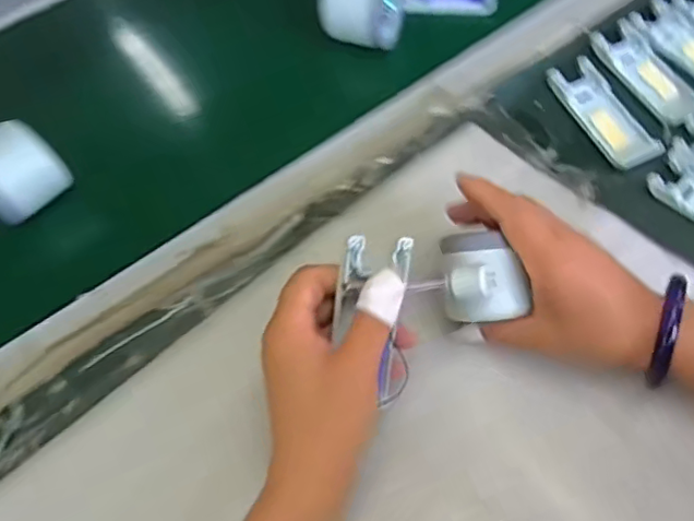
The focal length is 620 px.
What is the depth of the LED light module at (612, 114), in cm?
49.6
